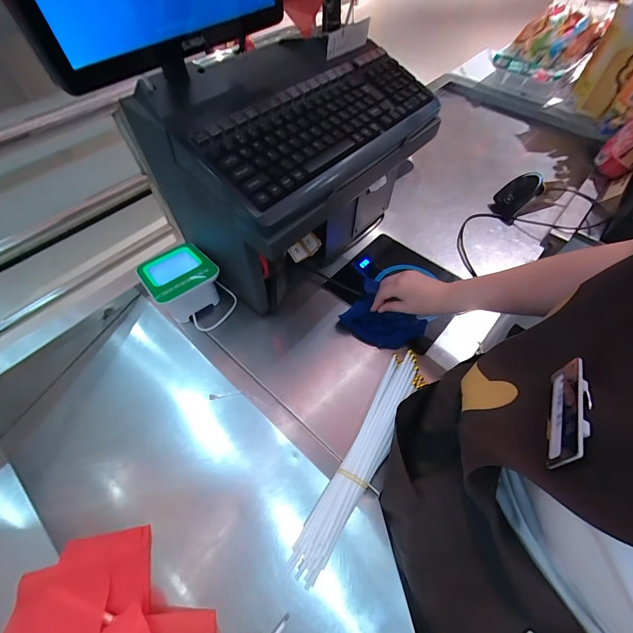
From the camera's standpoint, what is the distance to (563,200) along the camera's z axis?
2.428ft

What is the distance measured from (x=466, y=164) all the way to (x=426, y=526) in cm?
87.8

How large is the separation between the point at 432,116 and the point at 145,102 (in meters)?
0.42

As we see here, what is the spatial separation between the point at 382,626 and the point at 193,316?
51.4 cm

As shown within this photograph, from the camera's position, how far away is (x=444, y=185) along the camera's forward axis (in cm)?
77.9

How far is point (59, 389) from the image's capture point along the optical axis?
559mm

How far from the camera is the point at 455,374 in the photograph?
393mm

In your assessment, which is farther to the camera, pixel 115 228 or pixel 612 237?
pixel 115 228

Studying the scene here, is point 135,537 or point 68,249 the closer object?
point 135,537

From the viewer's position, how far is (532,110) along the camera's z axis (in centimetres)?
94.4

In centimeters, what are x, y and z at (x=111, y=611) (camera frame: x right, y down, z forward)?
(-26.9, 38.6, 39.8)

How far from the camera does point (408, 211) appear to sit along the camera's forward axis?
706 mm

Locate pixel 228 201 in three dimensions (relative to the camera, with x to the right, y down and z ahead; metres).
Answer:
(-0.099, -0.130, 0.345)

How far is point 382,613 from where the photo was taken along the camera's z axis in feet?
1.26

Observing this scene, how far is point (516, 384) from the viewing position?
9.67 inches

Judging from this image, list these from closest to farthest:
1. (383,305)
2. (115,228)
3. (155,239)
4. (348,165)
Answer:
(348,165)
(383,305)
(155,239)
(115,228)

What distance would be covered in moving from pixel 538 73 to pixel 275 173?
1.03 m

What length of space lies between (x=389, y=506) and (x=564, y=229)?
65.8 centimetres

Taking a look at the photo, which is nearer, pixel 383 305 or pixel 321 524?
pixel 321 524

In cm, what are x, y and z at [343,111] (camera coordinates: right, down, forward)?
(3.7, -28.1, 41.7)

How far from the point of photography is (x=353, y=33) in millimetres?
474

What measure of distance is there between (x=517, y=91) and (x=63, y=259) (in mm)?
2373

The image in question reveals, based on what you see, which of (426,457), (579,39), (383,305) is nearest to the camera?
(426,457)
